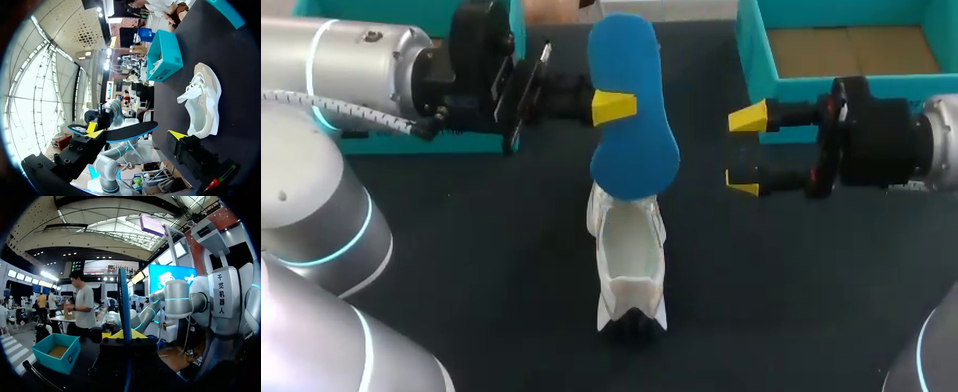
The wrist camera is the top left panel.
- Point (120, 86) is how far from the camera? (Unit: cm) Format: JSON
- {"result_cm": 689.5}
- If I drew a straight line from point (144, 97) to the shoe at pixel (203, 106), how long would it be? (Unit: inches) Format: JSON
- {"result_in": 66.6}
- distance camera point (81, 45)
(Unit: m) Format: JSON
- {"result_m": 4.634}
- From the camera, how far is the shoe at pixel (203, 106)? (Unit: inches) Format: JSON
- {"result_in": 7.6}
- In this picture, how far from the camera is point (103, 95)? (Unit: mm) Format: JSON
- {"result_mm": 6935}
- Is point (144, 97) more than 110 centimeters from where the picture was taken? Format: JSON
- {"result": true}
